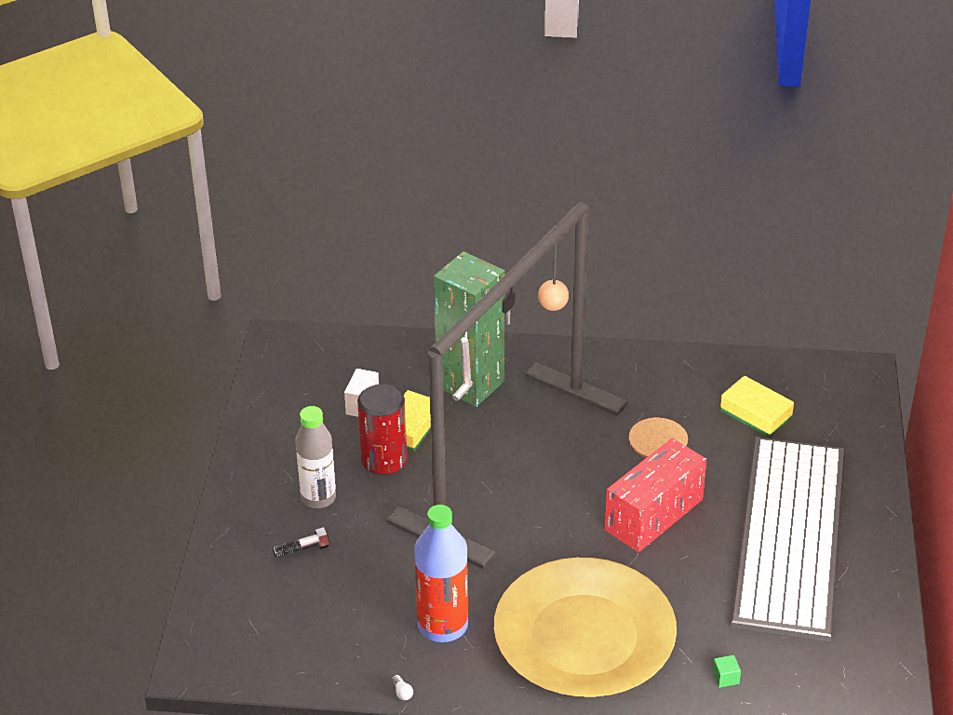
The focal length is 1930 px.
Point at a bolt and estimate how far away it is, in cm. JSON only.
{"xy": [303, 543], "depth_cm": 263.4}
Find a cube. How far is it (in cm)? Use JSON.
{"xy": [726, 671], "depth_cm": 245.0}
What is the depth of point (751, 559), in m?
2.607
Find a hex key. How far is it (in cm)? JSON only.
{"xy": [465, 370], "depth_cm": 252.7}
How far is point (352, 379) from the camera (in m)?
2.846
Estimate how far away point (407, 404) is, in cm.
282.3
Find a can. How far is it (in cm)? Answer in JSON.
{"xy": [382, 428], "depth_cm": 269.4}
